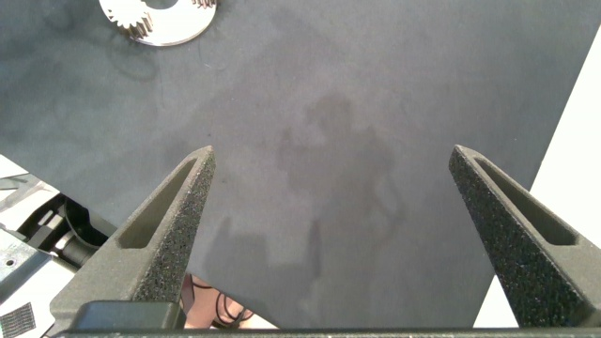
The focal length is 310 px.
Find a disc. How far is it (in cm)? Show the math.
Pixel: (161, 29)
Endpoints: (114, 23), (209, 23)
Size in the image = 209 - 114 = 95 px
Physical size ≈ 10.9 cm
Depth = focal length × physical size / size in the image = 310 × 10.9 / 95 = 35.6 cm
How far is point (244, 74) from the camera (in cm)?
38.7
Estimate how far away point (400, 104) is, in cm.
41.8
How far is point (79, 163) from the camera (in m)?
0.339
